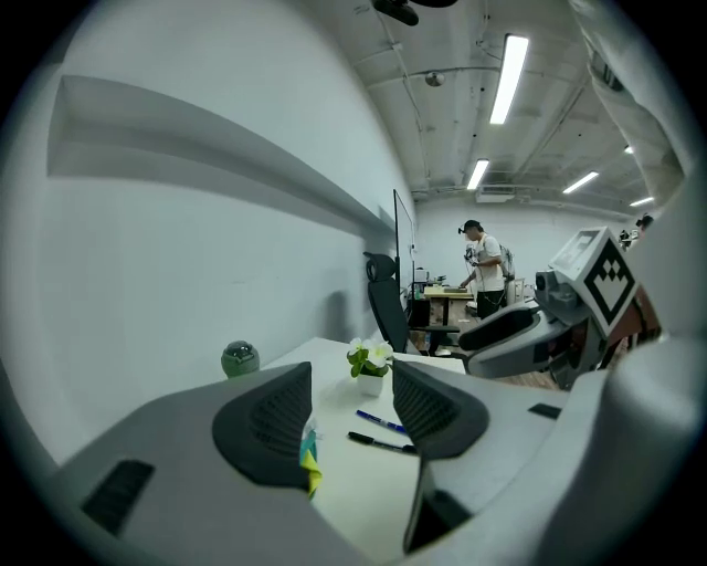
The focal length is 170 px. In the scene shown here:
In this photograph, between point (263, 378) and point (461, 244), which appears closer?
point (263, 378)

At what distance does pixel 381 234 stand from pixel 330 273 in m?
1.141

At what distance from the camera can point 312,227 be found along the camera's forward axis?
832 mm

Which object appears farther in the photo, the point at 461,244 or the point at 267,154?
the point at 461,244

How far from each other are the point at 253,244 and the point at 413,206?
444.7 centimetres

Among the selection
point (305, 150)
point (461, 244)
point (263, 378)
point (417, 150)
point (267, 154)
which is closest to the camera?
point (263, 378)

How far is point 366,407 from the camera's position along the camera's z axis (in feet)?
1.071

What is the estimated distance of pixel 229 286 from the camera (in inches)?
18.31

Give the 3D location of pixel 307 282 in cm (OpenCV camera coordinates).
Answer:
(-22.0, 0.6, 80.9)

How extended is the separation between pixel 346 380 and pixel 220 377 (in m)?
0.406

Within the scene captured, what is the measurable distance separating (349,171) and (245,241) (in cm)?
70.4

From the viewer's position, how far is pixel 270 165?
519 mm

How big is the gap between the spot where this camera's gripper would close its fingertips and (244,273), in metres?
0.559

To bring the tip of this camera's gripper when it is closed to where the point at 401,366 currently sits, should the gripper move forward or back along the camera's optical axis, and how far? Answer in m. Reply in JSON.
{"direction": "back", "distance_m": 0.020}

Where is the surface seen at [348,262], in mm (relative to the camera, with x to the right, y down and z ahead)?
(-25, -134, 1182)

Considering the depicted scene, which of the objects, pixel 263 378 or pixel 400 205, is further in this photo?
pixel 400 205

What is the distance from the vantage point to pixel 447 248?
4.107 m

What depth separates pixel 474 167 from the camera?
7.459 feet

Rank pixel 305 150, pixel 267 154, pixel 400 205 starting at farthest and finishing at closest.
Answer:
pixel 400 205
pixel 305 150
pixel 267 154

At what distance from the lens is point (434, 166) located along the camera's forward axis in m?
2.939

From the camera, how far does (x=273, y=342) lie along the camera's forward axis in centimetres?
61.4

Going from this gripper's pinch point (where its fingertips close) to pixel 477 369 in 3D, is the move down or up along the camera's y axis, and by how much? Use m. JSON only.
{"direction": "down", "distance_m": 0.030}

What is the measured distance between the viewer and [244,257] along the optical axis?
515 millimetres

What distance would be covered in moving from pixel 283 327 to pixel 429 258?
4438 millimetres

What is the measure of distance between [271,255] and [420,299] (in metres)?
2.555

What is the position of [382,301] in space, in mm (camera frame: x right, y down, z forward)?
(154, 101, 825)

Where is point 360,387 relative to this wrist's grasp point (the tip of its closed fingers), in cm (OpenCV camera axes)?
(1.3, 20.6, 25.6)
